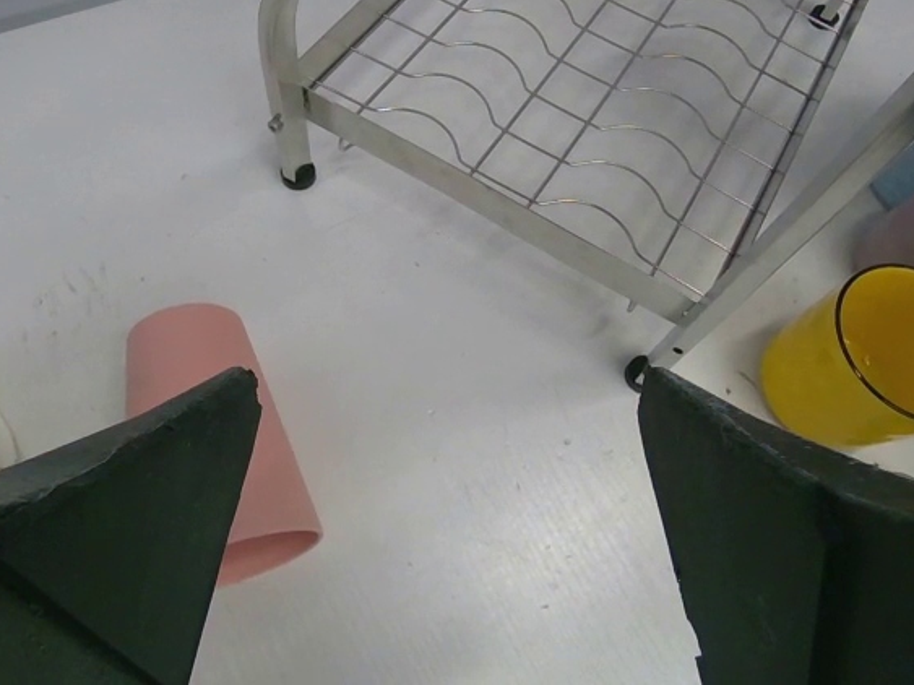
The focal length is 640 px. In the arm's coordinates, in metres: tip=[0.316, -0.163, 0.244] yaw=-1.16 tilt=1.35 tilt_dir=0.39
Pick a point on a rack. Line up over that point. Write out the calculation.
Rack: at (599, 75)
Where the gripper would land: (414, 517)
Offset right in the image ≈ 0.130 m
Offset up in the image ≈ 0.328 m
Image right, in the arm's axes = (cos(yaw), sin(yaw)) = (cos(-1.16), sin(-1.16)) = (0.399, -0.917)
Image up, in the arm's axes = (-sin(yaw), cos(yaw)) = (0.917, 0.399)
Move = offset right * image right + offset up * image up = 0.130 * (0.399, -0.917) + 0.328 * (0.917, 0.399) = (0.353, 0.012) m
Target = tip + move = (0.316, -0.163) + (0.353, 0.012) = (0.669, -0.151) m
Distance to move = sqrt(0.353^2 + 0.012^2) = 0.353 m
Lined up before the move (within 0.02 m)? 0.353 >= 0.02, so no
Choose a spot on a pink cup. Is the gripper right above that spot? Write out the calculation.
Pink cup: at (187, 343)
Where the gripper would land: (414, 517)
Offset right in the image ≈ -0.118 m
Offset up in the image ≈ 0.071 m
Image right, in the arm's axes = (cos(yaw), sin(yaw)) = (cos(-1.16), sin(-1.16)) = (0.399, -0.917)
Image up, in the arm's axes = (-sin(yaw), cos(yaw)) = (0.917, 0.399)
Move = offset right * image right + offset up * image up = -0.118 * (0.399, -0.917) + 0.071 * (0.917, 0.399) = (0.018, 0.137) m
Target = tip + move = (0.316, -0.163) + (0.018, 0.137) = (0.334, -0.026) m
Distance to move = sqrt(0.018^2 + 0.137^2) = 0.138 m
Lined up (within 0.02 m)? 0.138 >= 0.02, so no
